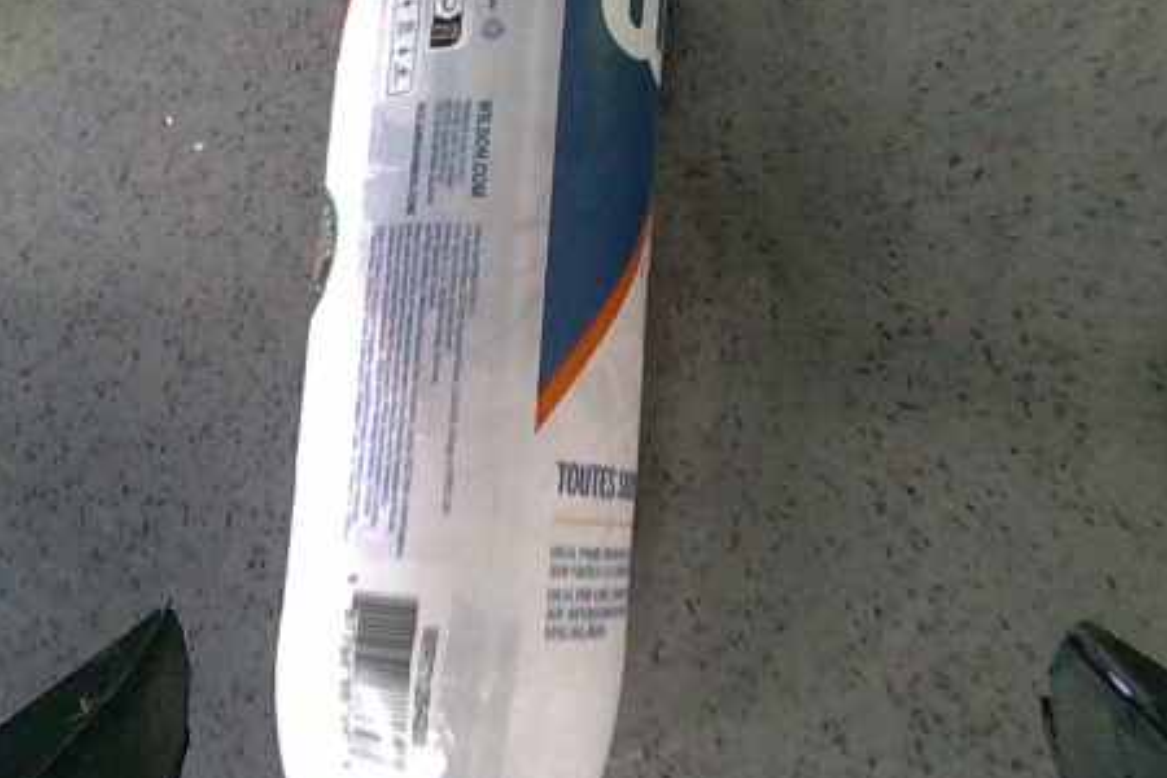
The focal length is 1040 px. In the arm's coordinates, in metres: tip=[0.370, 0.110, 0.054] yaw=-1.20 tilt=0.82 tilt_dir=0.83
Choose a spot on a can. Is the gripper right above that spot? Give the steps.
Can: pixel (491, 299)
Where the gripper would land: (826, 628)
Error right in the image ≈ -0.049 m
Error up in the image ≈ 0.062 m
Image right, in the arm's axes = (cos(yaw), sin(yaw)) = (cos(-1.20), sin(-1.20)) = (0.362, -0.932)
Image up, in the arm's axes = (-sin(yaw), cos(yaw)) = (0.932, 0.362)
Move = error right · image right + error up · image up = -0.049 · (0.362, -0.932) + 0.062 · (0.932, 0.362) = (0.040, 0.068) m
New position = tip + move = (0.370, 0.110) + (0.040, 0.068) = (0.410, 0.178) m
Distance to move = √(0.040² + 0.068²) = 0.079 m
Lined up (within 0.02 m)? 0.079 ≥ 0.02, so no
